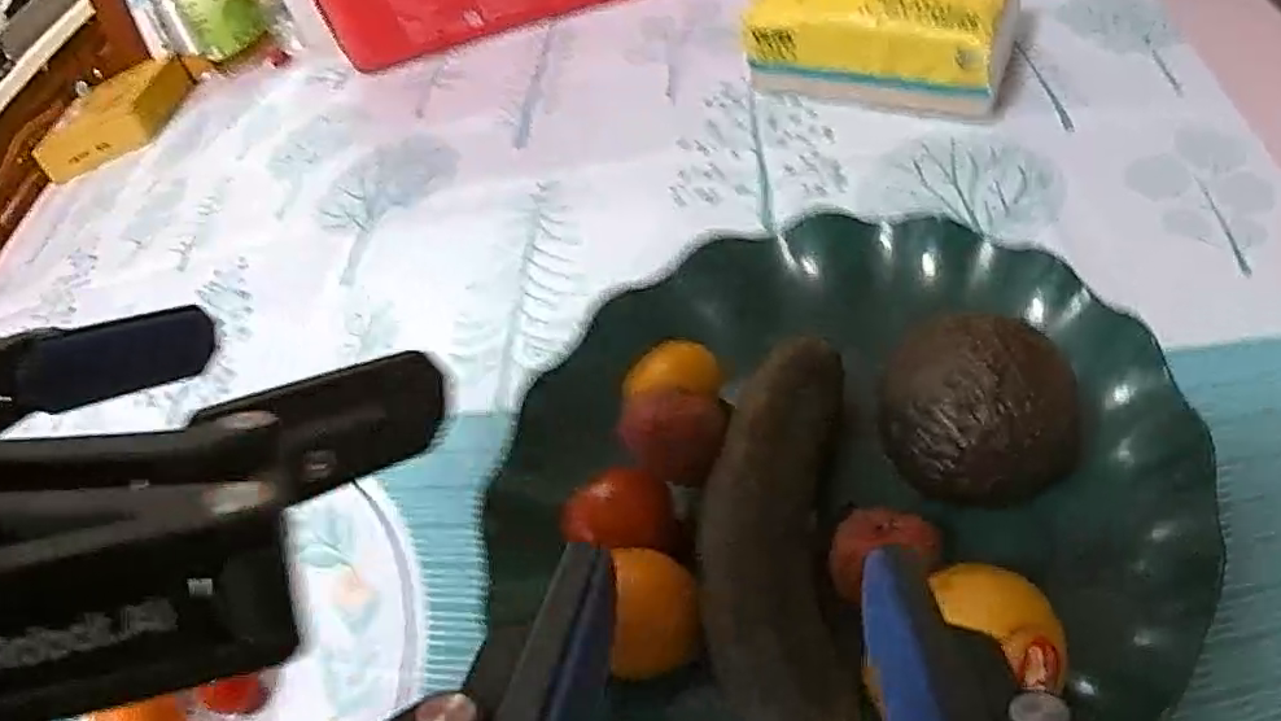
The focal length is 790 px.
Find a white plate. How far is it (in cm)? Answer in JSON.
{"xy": [357, 672], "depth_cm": 24.9}
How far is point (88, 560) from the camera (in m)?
0.06
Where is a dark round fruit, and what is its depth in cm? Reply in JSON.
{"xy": [976, 396], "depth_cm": 21.2}
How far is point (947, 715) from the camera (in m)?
0.08
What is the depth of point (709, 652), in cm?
20.8
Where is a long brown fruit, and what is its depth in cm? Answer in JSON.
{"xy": [782, 665], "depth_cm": 20.1}
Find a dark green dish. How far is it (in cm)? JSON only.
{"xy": [1120, 542], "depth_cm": 22.6}
